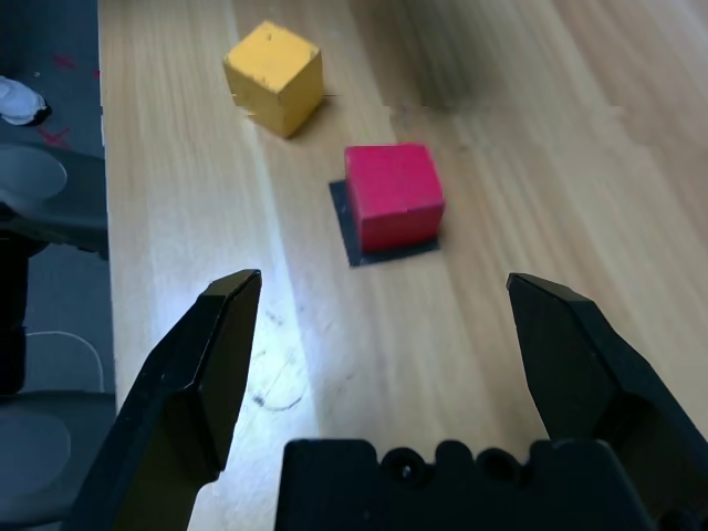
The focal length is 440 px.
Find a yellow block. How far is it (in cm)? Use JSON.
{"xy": [273, 69], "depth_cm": 23.5}
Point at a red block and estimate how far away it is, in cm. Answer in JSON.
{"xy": [394, 190], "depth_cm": 20.3}
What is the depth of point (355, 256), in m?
0.23
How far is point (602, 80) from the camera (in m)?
0.28
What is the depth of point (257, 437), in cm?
19.9
